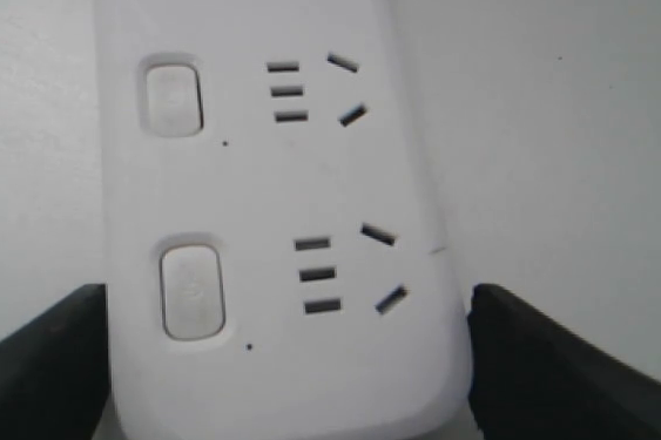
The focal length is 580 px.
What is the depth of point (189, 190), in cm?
11.5
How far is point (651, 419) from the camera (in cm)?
7.0
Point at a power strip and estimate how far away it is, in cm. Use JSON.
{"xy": [288, 326], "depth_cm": 10.9}
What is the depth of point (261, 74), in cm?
12.6
